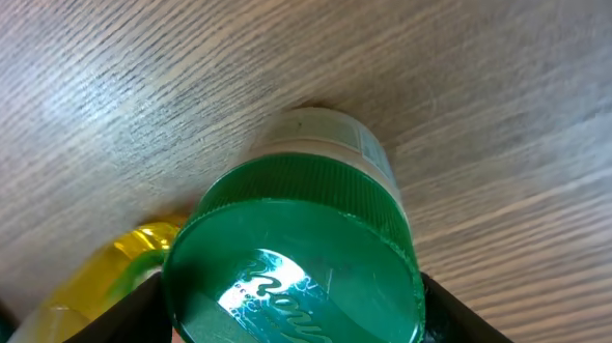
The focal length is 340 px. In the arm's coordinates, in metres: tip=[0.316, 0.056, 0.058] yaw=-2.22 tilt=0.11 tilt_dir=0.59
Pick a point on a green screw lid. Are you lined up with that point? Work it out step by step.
Green screw lid: at (291, 254)
Going straight down, the gripper lands at: (292, 289)
Gap right in the image ≈ 0.002 m
Gap up in the image ≈ 0.020 m
Image right, in the arm's axes = (cos(yaw), sin(yaw)) = (cos(-2.22), sin(-2.22)) = (-0.605, -0.797)
Image up, in the arm's axes = (-sin(yaw), cos(yaw)) = (0.797, -0.605)
Move = gap right · image right + gap up · image up = 0.002 · (-0.605, -0.797) + 0.020 · (0.797, -0.605) = (0.015, -0.014) m
New position = tip + move = (0.316, 0.056) + (0.015, -0.014) = (0.331, 0.042) m
Length of the move = √(0.015² + (-0.014)²) = 0.021 m
Lined up (within 0.02 m)? 0.021 ≥ 0.02, so no
